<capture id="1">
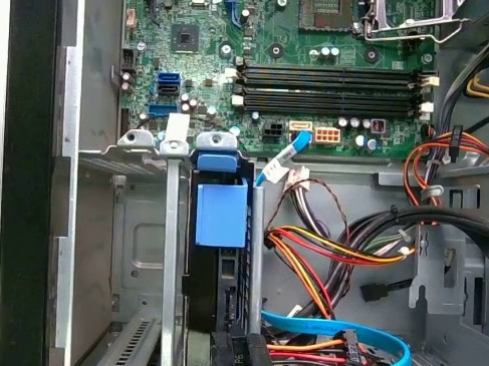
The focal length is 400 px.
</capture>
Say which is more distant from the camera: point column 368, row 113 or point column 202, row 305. Point column 368, row 113.
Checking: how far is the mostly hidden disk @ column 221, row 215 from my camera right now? Approximately 16.8 cm.
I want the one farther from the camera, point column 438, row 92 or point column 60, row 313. Point column 438, row 92.
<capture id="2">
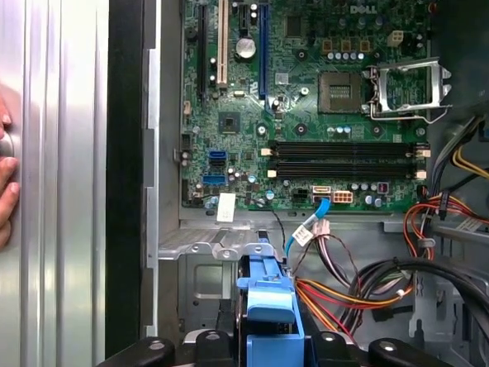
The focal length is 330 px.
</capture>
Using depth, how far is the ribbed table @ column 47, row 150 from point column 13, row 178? Approximately 4.7 cm.
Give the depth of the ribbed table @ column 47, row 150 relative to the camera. Approximately 35.4 cm.
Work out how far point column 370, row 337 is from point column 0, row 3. Approximately 53.6 cm.
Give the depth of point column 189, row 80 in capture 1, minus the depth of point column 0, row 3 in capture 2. -5.0 cm.
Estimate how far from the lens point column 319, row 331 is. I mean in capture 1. Approximately 20.8 cm.
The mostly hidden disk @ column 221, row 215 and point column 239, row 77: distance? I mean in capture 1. Approximately 16.2 cm.
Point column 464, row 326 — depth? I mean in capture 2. Approximately 32.3 cm.
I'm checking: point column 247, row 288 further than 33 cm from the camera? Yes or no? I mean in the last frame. No.
